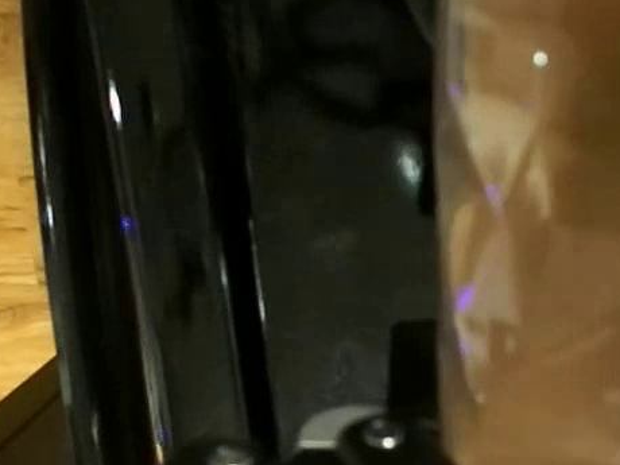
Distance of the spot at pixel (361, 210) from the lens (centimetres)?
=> I'd estimate 21.4 cm.
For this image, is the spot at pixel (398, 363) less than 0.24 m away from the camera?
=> yes
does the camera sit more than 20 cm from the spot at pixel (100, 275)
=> yes
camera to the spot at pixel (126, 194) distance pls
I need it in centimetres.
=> The depth is 22.4 cm.
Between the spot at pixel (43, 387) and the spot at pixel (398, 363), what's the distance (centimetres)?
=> About 79.1 cm, straight-line.
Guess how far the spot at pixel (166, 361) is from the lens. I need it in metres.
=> Its depth is about 0.234 m.
